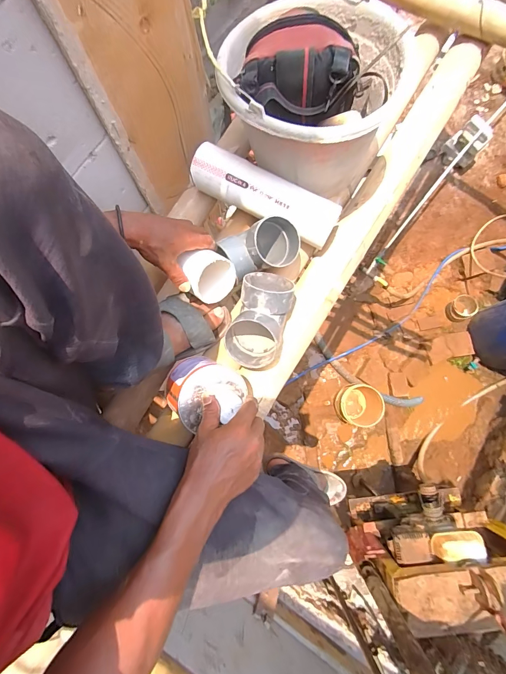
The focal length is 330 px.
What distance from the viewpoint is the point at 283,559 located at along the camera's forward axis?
43.9 centimetres

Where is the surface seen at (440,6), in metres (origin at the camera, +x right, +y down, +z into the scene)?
(0.367, -0.651, 0.632)

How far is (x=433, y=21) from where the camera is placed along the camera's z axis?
661 mm

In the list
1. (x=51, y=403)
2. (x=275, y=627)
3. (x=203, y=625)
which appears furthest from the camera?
(x=275, y=627)

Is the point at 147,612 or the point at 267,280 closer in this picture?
the point at 147,612

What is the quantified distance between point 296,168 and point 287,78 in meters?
0.123

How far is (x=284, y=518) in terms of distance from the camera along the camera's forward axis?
44.6cm

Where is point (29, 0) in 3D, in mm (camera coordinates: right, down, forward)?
(-233, -350, 332)

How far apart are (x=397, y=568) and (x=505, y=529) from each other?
0.624 meters

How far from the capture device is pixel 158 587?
0.317m

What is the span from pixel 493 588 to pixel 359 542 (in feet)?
1.804

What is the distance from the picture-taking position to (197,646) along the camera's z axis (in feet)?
5.100

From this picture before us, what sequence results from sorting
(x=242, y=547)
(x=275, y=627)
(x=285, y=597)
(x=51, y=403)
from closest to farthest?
(x=51, y=403)
(x=242, y=547)
(x=275, y=627)
(x=285, y=597)

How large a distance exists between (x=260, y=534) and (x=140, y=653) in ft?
0.551

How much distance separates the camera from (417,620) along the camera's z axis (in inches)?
52.68

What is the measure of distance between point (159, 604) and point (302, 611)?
254.1cm

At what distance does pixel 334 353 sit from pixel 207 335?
97.98 inches

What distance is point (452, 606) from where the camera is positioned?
4.143 feet

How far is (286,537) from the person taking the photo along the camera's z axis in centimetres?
44.1

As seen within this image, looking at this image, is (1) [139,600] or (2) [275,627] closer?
(1) [139,600]

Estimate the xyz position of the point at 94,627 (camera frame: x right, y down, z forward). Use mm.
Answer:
(-142, 258, 308)

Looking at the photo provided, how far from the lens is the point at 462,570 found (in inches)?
51.30
